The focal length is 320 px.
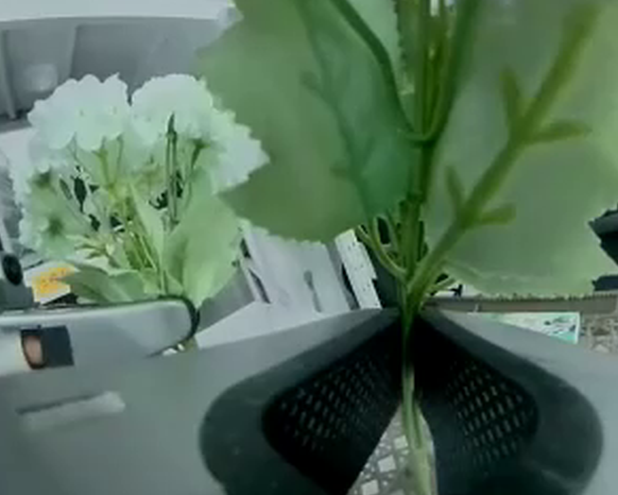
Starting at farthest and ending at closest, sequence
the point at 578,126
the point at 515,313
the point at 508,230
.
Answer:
the point at 515,313 > the point at 508,230 > the point at 578,126

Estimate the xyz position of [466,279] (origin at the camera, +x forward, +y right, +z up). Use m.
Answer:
(0.095, 0.048, -0.012)

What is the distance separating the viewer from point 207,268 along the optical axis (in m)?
0.197

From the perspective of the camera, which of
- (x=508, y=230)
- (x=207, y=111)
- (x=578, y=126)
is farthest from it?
(x=207, y=111)

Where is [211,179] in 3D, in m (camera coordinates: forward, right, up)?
(0.201, -0.061, 0.039)

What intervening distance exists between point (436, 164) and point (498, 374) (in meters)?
0.059

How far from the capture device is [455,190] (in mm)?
84

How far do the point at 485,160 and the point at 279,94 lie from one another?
64 mm

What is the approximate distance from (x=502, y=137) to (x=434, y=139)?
0.021 metres

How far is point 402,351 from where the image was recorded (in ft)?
0.354

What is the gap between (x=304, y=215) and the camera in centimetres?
10.4

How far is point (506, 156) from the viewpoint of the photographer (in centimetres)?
7.0

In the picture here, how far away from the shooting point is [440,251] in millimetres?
95

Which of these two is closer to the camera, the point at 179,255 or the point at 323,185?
the point at 323,185

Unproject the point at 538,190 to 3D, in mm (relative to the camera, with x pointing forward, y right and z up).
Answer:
(69, 60, 13)

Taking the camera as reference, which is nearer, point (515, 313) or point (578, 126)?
point (578, 126)

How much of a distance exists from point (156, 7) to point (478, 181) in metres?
0.745

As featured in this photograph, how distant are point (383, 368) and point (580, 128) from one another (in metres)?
0.093

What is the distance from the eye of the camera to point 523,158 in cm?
6.8

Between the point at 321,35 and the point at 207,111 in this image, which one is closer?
the point at 321,35

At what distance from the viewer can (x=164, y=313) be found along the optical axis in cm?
18.0

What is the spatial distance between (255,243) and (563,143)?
51.13 inches

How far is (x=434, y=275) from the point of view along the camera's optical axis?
9.8 centimetres
